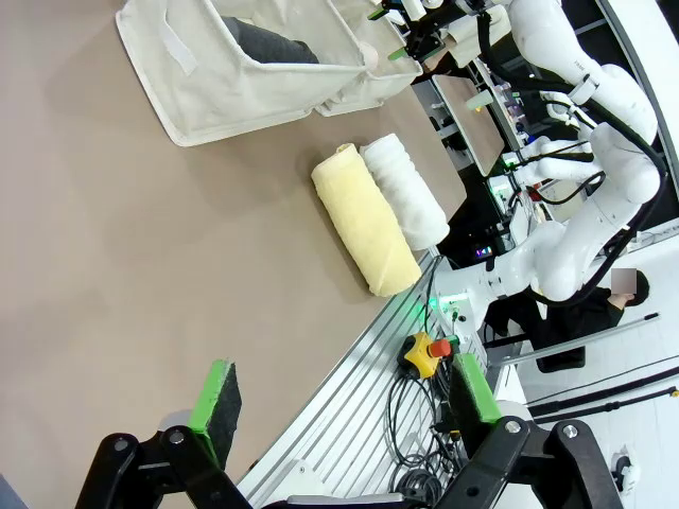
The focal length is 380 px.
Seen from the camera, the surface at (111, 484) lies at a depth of 2.8 in.
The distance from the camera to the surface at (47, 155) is 10.4 in.
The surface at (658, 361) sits 79.6 in from the camera.
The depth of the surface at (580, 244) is 29.9 in.
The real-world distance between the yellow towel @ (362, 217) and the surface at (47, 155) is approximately 15.3 in.
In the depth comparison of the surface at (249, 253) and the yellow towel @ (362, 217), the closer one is the surface at (249, 253).
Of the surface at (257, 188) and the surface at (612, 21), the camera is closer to the surface at (257, 188).
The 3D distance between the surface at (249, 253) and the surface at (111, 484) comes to 14.1 in.
